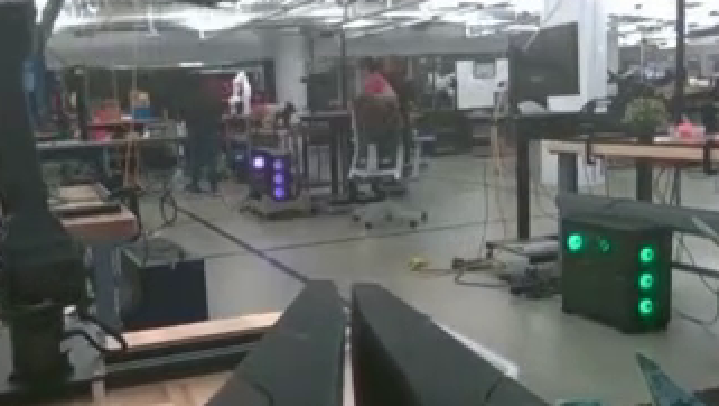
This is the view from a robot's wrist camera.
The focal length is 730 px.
From the camera, how far is the spot at pixel <124, 386>?
a. 0.44 meters
b. 0.75 meters
b.
Less than 1.4 meters between the lens and the spot at pixel <563, 308>?
a. Yes
b. No
b.
Check whether the distance from the camera to the spot at pixel <435, 59> exceeds 7 meters.
a. Yes
b. No
b.
How far off is the spot at pixel <451, 353> from whoever took this picture?
a. 0.32 meters
b. 0.16 meters
c. 0.08 meters
c.
What is the range offset of the spot at pixel <355, 144> behind the spot at pixel <594, 299>?
a. 2.12 meters
b. 0.99 meters
a.
distance from camera to the spot at pixel <34, 167>?
a. 1.38 meters
b. 5.08 meters
c. 0.72 meters
d. 2.65 meters
c.
Taking depth into account, what's the distance between the spot at pixel <355, 144> and the spot at pixel <435, 59>?
a. 1.21 meters
b. 0.82 meters
c. 1.77 meters
d. 2.59 meters
b.
